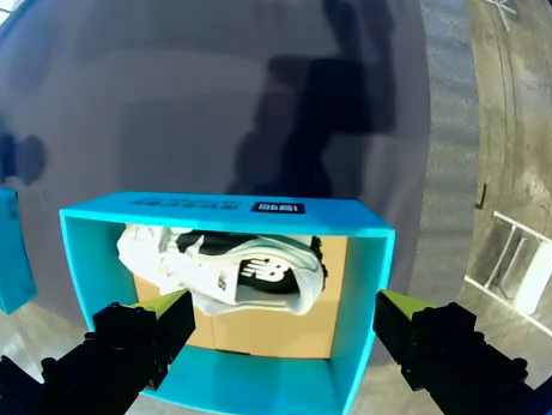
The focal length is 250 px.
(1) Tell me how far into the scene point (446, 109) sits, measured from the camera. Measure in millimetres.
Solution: Depth: 306 mm.
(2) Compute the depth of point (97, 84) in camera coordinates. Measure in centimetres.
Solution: Close to 32.4 cm.
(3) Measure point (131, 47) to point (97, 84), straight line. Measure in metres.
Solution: About 0.089 m.
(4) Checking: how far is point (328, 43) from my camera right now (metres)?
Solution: Depth: 0.298 m.
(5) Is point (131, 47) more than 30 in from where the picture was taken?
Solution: no
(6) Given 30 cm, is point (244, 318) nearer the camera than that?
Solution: no
